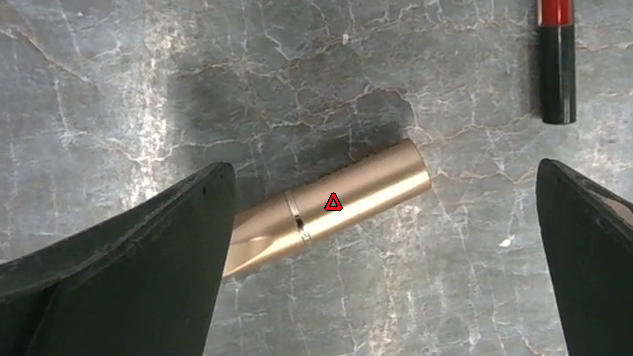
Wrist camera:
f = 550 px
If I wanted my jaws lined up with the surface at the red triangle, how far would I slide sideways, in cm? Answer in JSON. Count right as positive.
{"right_cm": -1.8}
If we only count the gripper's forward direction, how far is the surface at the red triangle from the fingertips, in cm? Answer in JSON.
{"estimate_cm": 1.5}
